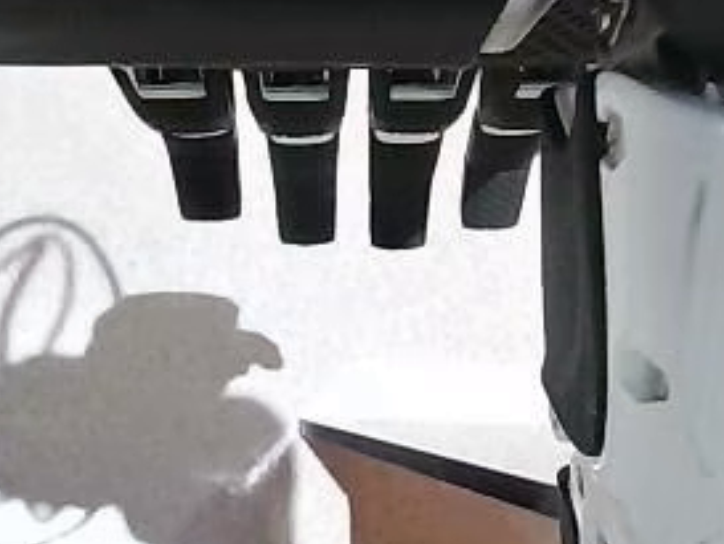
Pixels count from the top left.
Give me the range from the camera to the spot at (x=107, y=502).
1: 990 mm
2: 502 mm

2: 502 mm

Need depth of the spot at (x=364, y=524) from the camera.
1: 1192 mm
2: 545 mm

2: 545 mm

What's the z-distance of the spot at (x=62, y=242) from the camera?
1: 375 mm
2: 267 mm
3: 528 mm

3: 528 mm

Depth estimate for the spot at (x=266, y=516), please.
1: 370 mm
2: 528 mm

2: 528 mm

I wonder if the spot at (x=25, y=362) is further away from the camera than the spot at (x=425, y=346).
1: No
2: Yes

1: No

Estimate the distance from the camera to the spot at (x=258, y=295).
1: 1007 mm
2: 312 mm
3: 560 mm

3: 560 mm

